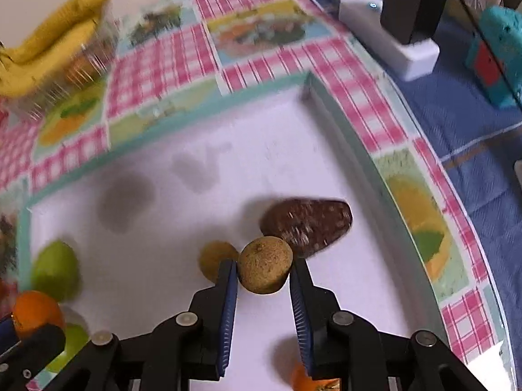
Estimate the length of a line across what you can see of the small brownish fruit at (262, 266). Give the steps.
Physical span ≈ 2.5 cm
Edge pixels: (254, 293), (272, 236)
Span in pixels = √((272 − 254)² + (293 − 236)²) = 60 px
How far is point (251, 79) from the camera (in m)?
0.226
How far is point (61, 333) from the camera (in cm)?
11.1
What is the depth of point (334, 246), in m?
0.170
